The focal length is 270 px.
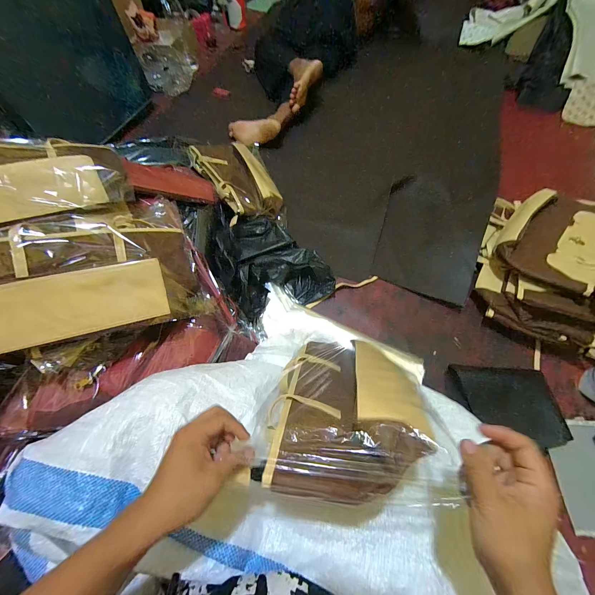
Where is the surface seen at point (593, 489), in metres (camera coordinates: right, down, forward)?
(0.633, 0.410, 0.583)

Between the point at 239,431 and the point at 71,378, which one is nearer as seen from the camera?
the point at 239,431

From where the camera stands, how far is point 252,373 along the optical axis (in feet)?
1.698

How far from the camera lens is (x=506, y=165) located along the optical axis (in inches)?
46.20

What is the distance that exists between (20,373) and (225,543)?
495 mm

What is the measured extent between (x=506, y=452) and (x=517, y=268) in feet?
1.950

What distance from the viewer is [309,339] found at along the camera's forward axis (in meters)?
0.671

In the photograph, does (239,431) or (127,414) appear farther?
(127,414)

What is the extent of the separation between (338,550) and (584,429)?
0.642 metres

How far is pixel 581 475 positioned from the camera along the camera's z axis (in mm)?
600

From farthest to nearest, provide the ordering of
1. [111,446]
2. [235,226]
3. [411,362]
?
[235,226] → [411,362] → [111,446]

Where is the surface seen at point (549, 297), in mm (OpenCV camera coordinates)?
(591, 0, 640)

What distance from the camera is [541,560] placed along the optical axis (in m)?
0.220

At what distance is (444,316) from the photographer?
72.2 centimetres

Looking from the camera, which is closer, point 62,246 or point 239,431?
point 239,431

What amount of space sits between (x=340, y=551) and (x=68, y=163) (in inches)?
33.98

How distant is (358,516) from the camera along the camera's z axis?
0.398 metres

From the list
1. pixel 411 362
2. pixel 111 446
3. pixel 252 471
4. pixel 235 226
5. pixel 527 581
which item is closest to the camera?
pixel 527 581

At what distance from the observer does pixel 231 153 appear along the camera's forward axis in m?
0.985

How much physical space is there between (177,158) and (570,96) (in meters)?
1.878

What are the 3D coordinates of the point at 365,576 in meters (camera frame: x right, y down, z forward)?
(0.089, 0.365, 0.357)

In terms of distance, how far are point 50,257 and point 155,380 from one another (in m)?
0.288

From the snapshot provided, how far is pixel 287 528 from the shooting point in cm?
39.5
